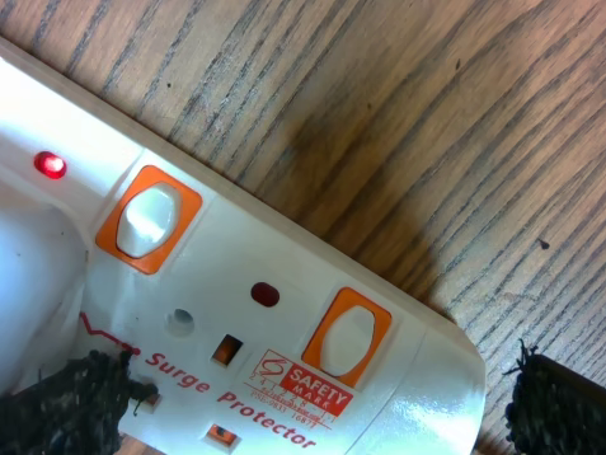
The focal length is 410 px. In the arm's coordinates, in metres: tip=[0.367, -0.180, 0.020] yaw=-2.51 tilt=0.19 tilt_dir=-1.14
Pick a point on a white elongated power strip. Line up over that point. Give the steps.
White elongated power strip: at (301, 361)
Where the gripper would land: (320, 359)
Error right in the picture ~ -0.005 m
Error up in the picture ~ 0.000 m
Picture right, in the arm's axes = (cos(yaw), sin(yaw)) = (cos(-2.51), sin(-2.51)) = (-0.807, -0.590)
Picture up, in the arm's axes = (-sin(yaw), cos(yaw)) = (0.590, -0.807)
Move = error right * picture right + error up * picture up = -0.005 * (-0.807, -0.590) + 0.000 * (0.590, -0.807) = (0.004, 0.003) m
Target = tip + move = (0.367, -0.180) + (0.004, 0.003) = (0.371, -0.177) m
Distance to move = sqrt(0.004**2 + 0.003**2) = 0.005 m
Lined up before moving (within 0.02 m)? 0.005 < 0.02, so yes
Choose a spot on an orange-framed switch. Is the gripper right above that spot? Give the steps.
Orange-framed switch: at (151, 179)
Where the gripper would land: (320, 359)
Error right in the picture ~ -0.039 m
Error up in the picture ~ 0.043 m
Picture right, in the arm's axes = (cos(yaw), sin(yaw)) = (cos(-2.51), sin(-2.51)) = (-0.807, -0.590)
Picture up, in the arm's axes = (-sin(yaw), cos(yaw)) = (0.590, -0.807)
Move = error right * picture right + error up * picture up = -0.039 * (-0.807, -0.590) + 0.043 * (0.590, -0.807) = (0.057, -0.012) m
Target = tip + move = (0.367, -0.180) + (0.057, -0.012) = (0.424, -0.192) m
Distance to move = sqrt(0.057**2 + (-0.012)**2) = 0.058 m
Lined up (within 0.02 m)? 0.058 >= 0.02, so no
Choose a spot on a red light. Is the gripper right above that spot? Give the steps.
Red light: at (50, 163)
Where the gripper would land: (320, 359)
Error right in the picture ~ -0.060 m
Error up in the picture ~ 0.047 m
Picture right, in the arm's axes = (cos(yaw), sin(yaw)) = (cos(-2.51), sin(-2.51)) = (-0.807, -0.590)
Picture up, in the arm's axes = (-sin(yaw), cos(yaw)) = (0.590, -0.807)
Move = error right * picture right + error up * picture up = -0.060 * (-0.807, -0.590) + 0.047 * (0.590, -0.807) = (0.076, -0.003) m
Target = tip + move = (0.367, -0.180) + (0.076, -0.003) = (0.443, -0.183) m
Distance to move = sqrt(0.076**2 + (-0.003)**2) = 0.076 m
Lined up (within 0.02 m)? 0.076 >= 0.02, so no
